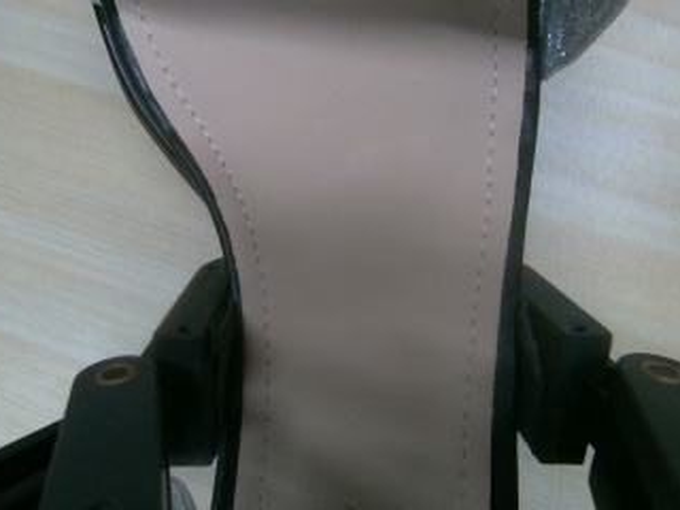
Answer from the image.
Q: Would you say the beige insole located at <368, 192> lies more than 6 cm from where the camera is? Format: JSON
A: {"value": true}
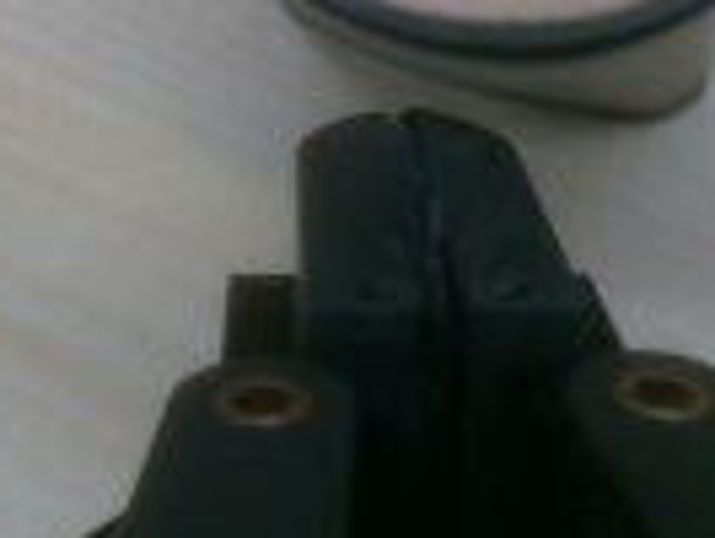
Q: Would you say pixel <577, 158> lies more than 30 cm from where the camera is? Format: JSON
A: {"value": false}
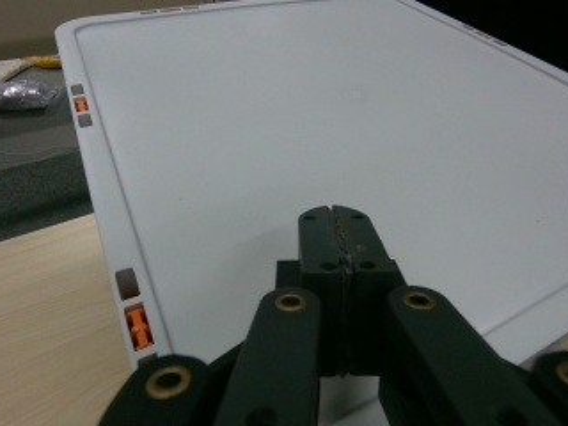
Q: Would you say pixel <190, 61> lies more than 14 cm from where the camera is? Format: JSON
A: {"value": true}
